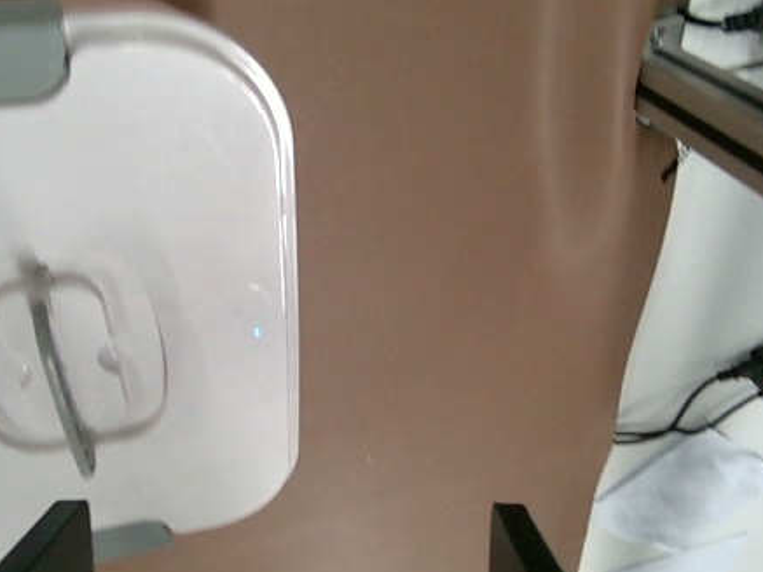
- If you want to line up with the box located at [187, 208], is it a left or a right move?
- Pretty sure it's left.
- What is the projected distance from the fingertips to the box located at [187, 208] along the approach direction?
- The box located at [187, 208]: 14.4cm.
